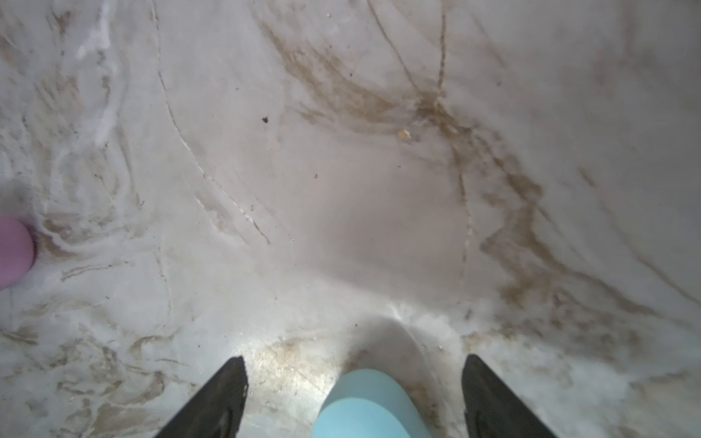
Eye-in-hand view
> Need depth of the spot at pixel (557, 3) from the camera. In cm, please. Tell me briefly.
About 9.9 centimeters.
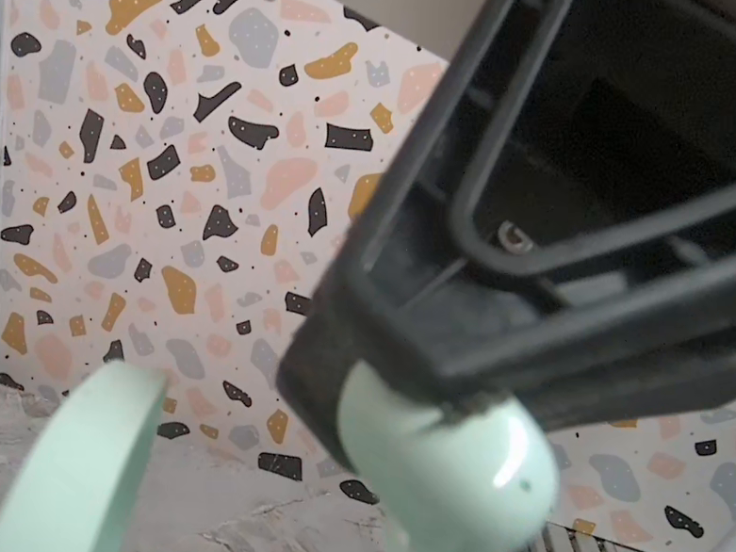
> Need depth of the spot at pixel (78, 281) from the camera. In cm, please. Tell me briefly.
About 75.0 centimeters.
